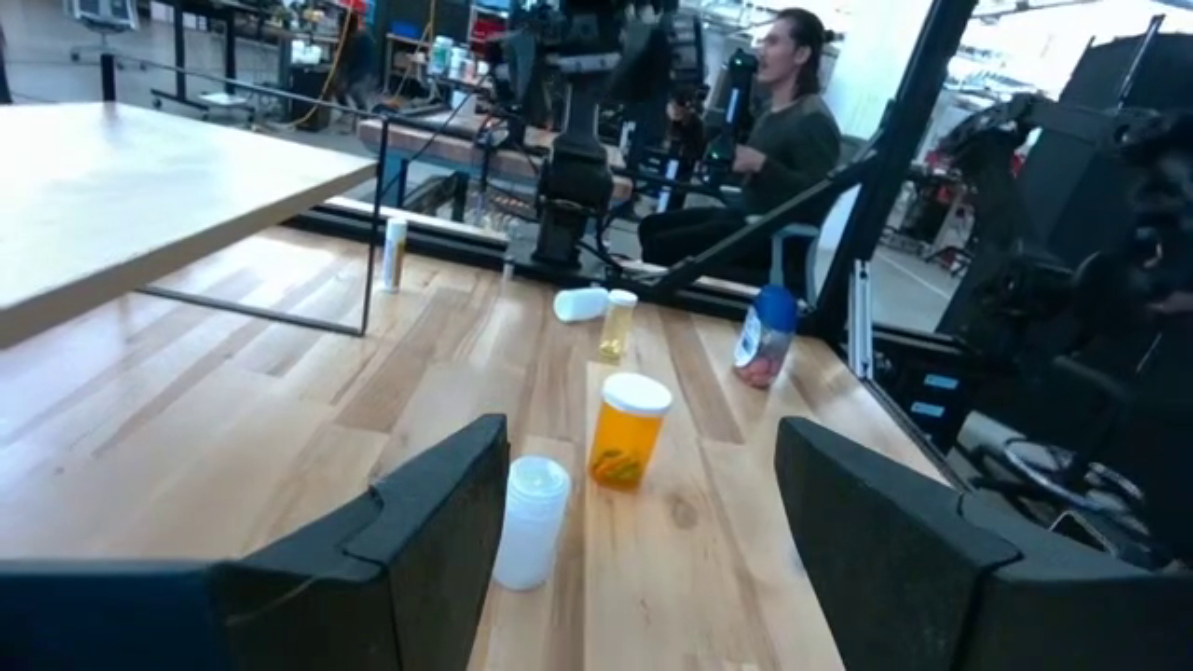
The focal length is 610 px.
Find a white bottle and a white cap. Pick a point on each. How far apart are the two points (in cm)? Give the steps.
White bottle: at (535, 491), depth ≈ 28.8 cm
White cap: at (636, 394), depth ≈ 38.6 cm
Difference across the image ≈ 6.6 cm
Depth difference = 38.6 − 28.8 = 9.8 cm
Distance = √(difference across the image² + depth difference²) = √(6.6² + 9.8²) = 11.8 cm
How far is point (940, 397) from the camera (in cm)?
82.6
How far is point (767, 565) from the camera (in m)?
0.37
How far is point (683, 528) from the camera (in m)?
0.38
